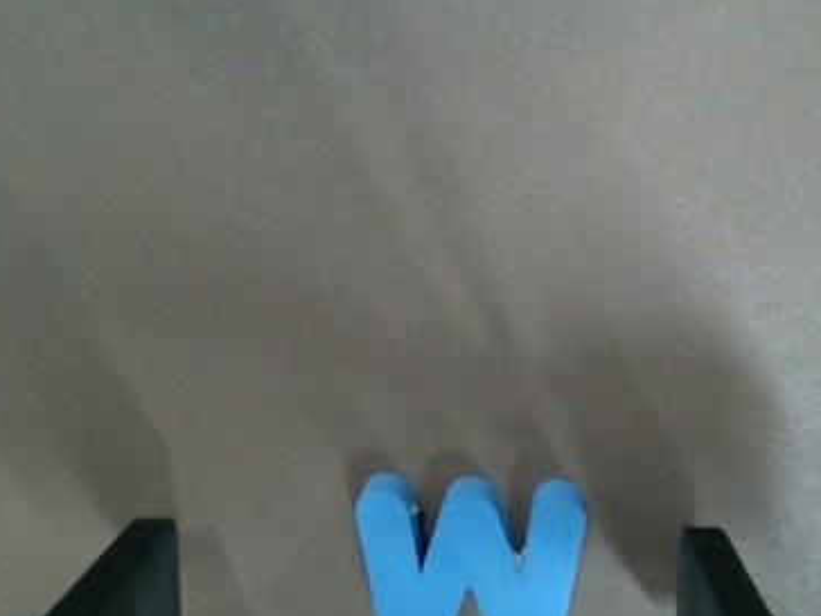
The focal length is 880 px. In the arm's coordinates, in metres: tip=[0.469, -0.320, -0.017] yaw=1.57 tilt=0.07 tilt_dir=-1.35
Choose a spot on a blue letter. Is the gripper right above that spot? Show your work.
Blue letter: at (519, 590)
Going straight down, the gripper lands at: (430, 570)
Offset right in the image ≈ 0.017 m
Offset up in the image ≈ 0.005 m, ignoring height (the point only appears below the landing spot because of the viewpoint)
Image right, in the arm's axes = (cos(yaw), sin(yaw)) = (cos(1.57), sin(1.57)) = (0.001, 1.000)
Image up, in the arm's axes = (-sin(yaw), cos(yaw)) = (-1.000, 0.001)
Move = offset right * image right + offset up * image up = 0.017 * (0.001, 1.000) + 0.005 * (-1.000, 0.001) = (-0.005, 0.017) m
New position = tip + move = (0.469, -0.320) + (-0.005, 0.017) = (0.464, -0.303) m
Length of the move = sqrt((-0.005)^2 + 0.017^2) = 0.018 m
Lined up (within 0.02 m)? 0.018 < 0.02, so yes
